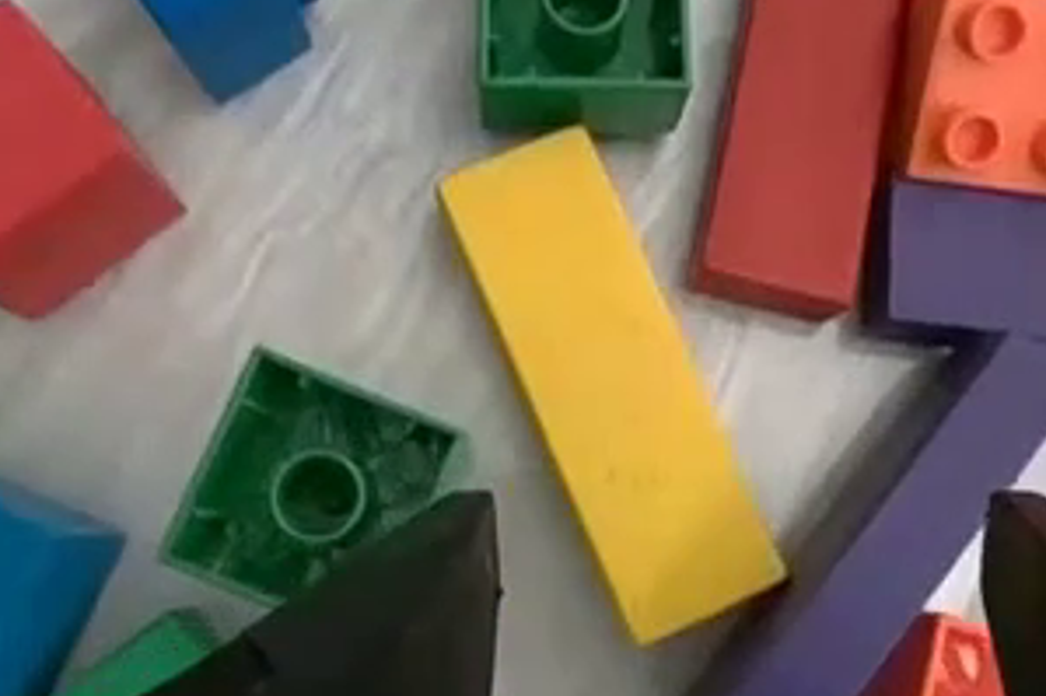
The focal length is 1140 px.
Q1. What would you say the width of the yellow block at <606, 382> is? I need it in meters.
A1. 0.026 m

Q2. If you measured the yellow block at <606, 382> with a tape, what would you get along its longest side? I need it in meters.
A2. 0.076 m

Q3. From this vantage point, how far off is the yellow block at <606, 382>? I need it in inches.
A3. 6.7 in

